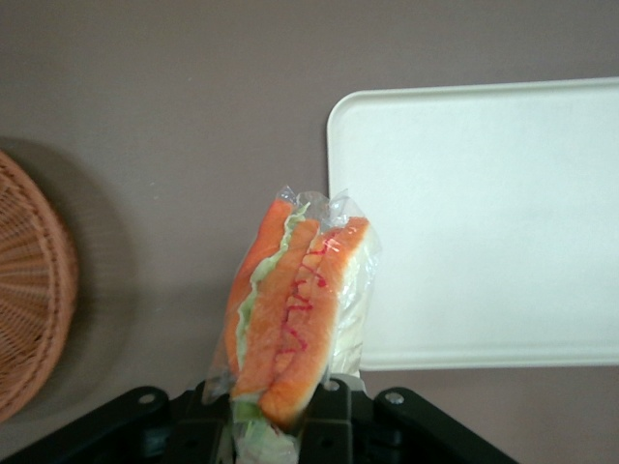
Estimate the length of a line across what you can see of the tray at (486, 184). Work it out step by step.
Actual span ≈ 26.9 cm
Edges: (472, 86), (479, 366)
Apparent span = sqrt((479 - 472)^2 + (366 - 86)^2) = 280 px
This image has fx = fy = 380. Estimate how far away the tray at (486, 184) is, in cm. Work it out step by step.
Depth = focal length * actual span / apparent span = 380 * 26.9 / 280 = 36.5 cm
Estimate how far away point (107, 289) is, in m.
0.381
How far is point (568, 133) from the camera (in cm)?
35.0
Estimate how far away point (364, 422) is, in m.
0.105
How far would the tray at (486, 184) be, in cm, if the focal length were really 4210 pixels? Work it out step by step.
Depth = focal length * actual span / apparent span = 4210 * 26.9 / 280 = 404.5 cm
